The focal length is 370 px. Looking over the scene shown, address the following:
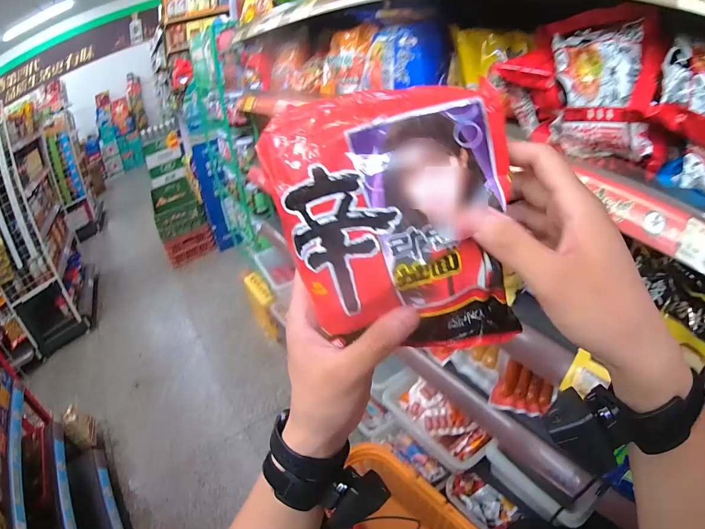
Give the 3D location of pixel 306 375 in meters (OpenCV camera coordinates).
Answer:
(-0.032, 0.072, 0.236)

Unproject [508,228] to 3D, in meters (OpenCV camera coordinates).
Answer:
(0.077, -0.018, 0.171)

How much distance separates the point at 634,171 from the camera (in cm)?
24.9

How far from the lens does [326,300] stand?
217 millimetres

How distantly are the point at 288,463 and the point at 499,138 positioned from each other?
26.7 cm

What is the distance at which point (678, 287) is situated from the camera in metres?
0.27

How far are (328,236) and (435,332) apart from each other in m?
0.10

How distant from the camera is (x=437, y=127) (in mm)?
180

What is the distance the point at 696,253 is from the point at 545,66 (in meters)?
0.23

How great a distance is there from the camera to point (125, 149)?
5124mm

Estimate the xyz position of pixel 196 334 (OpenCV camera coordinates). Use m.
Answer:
(-0.778, 0.328, 1.680)

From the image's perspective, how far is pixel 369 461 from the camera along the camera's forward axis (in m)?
0.85

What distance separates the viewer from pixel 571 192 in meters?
0.16

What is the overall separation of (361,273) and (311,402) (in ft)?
0.30

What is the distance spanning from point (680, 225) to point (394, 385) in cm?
66.6

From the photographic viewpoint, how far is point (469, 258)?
209 millimetres

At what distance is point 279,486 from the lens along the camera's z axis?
257mm
